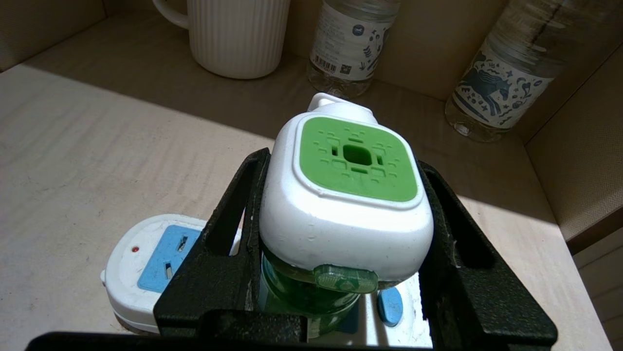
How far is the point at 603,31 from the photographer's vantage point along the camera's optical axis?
0.890 ft

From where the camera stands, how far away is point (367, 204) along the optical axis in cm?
7.6

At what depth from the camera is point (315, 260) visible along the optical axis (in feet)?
0.247

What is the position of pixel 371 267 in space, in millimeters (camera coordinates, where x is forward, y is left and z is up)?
(77, -14, -23)

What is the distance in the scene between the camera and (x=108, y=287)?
0.135m

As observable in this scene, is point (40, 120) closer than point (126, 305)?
No

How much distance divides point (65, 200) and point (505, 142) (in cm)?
38.8

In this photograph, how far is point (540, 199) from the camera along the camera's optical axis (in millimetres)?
283

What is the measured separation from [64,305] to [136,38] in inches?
10.60

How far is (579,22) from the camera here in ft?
0.772

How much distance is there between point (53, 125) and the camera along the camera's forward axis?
8.90 inches

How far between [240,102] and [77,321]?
0.197 meters

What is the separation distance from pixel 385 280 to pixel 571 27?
0.275 metres

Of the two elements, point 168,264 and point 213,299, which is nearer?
point 213,299

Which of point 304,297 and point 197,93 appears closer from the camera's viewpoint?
point 304,297

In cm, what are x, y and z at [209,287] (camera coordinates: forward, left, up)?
(6.6, 2.2, -2.4)

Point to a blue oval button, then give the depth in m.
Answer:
[390, 307], 0.167 m

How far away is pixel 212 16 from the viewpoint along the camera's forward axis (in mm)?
261

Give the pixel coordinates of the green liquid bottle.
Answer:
(293, 293)
